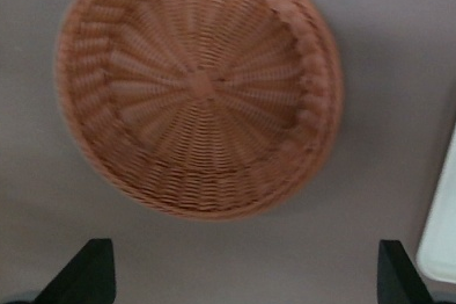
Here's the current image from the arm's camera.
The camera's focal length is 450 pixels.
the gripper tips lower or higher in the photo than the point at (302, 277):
higher
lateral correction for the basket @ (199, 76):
left
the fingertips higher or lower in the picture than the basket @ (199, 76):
lower
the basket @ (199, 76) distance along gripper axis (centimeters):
34
